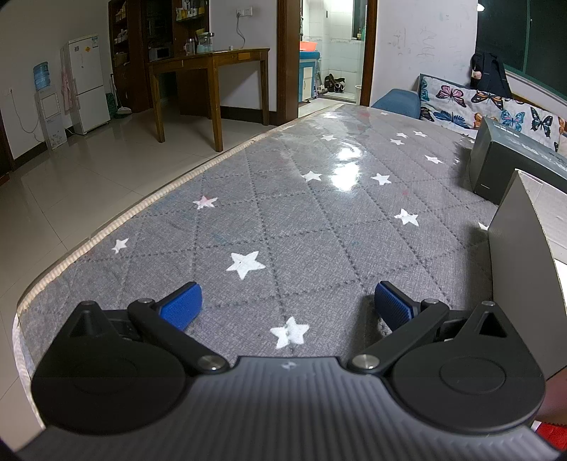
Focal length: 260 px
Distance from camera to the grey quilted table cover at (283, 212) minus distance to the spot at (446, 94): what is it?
-114.8 centimeters

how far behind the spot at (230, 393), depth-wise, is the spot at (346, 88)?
376.5 centimeters

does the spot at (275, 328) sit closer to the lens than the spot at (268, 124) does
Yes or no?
yes

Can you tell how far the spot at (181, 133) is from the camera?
234.7 centimeters

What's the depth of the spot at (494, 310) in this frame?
7.4 centimeters

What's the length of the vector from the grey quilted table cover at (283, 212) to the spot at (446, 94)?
174.5 centimeters

